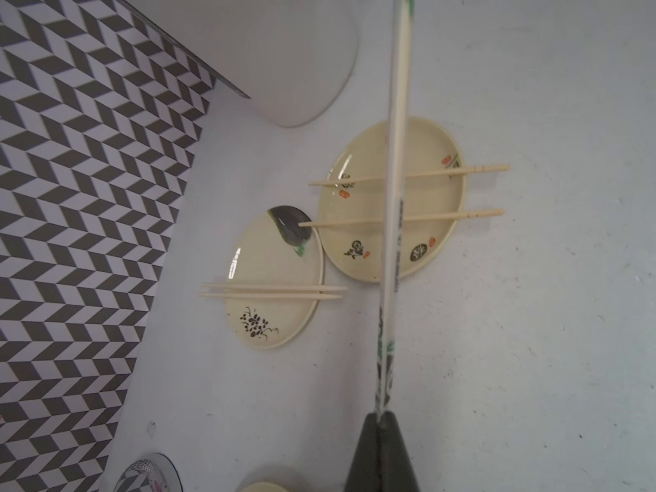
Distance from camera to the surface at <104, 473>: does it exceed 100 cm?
No.

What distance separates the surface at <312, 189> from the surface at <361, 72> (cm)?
14.1 cm.

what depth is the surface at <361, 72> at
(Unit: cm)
33.4 cm.

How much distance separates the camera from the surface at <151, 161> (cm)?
52.5 cm.

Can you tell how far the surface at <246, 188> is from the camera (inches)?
16.5 in.

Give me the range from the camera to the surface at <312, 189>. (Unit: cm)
33.8 cm.

